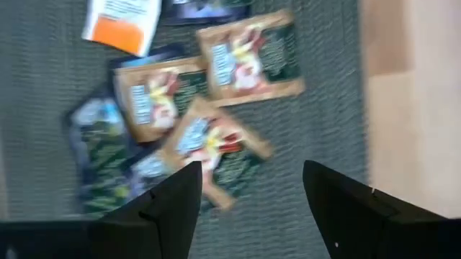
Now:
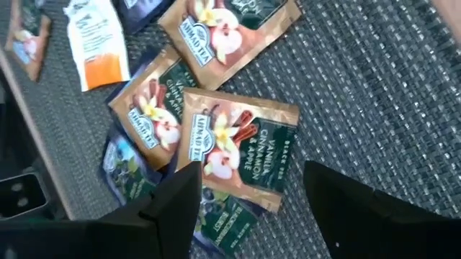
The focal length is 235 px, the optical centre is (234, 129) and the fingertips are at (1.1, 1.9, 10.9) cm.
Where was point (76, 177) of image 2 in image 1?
[27, 110]
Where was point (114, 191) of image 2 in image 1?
[75, 142]
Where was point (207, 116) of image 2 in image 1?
[205, 123]
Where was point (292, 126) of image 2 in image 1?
[263, 157]
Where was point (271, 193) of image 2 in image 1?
[229, 196]
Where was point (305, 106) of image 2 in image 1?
[277, 147]
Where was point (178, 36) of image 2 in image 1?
[209, 52]
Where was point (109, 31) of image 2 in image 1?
[146, 8]
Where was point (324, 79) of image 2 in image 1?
[297, 137]
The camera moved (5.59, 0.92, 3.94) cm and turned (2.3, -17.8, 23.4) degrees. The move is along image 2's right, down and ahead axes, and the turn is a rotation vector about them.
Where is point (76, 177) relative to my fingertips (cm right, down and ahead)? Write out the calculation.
In image 1: (27, 110)
Lens distortion: small
Corrected for the turn = (27, 110) rotated by (-2.3, 17.8, -23.4) degrees = (139, 178)
Parallax in x = 139 - 76 = 63 px
Pixels from centre = 139 - 234 = -95 px
Depth = (focal length · move right - pixels from centre · move ahead) / parallax = (235 · 5.59 - (-95) · 3.94) / 63 = (1313.65 - (-374.3)) / 63 = 1687.95 / 63 = 26.8 cm
Right of the camera ≈ -18.3 cm
Down from the camera ≈ 5.5 cm
From the fingertips = (right, down, depth) - fingertips = (-18.3, 5.5, 26.8) - (1.1, 1.9, 10.9) = (-19.4, 3.6, 15.9) cm
Between the fingers? no
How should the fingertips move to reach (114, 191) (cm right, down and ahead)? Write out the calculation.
In image 1: (75, 142)
Lens distortion: small
Corrected for the turn = (75, 142) rotated by (-2.3, 17.8, -23.4) degrees = (180, 190)
Parallax in x = 180 - 114 = 66 px
Pixels from centre = 180 - 234 = -54 px
Depth = (focal length · move right - pixels from centre · move ahead) / parallax = (235 · 5.59 - (-54) · 3.94) / 66 = (1313.65 - (-212.76)) / 66 = 1526.41 / 66 = 23.1 cm
Right of the camera ≈ -12.0 cm
Down from the camera ≈ 6.1 cm
From the fingertips = (right, down, depth) - fingertips = (-12.0, 6.1, 23.1) - (1.1, 1.9, 10.9) = (-13.1, 4.2, 12.2) cm
Between the fingers? no
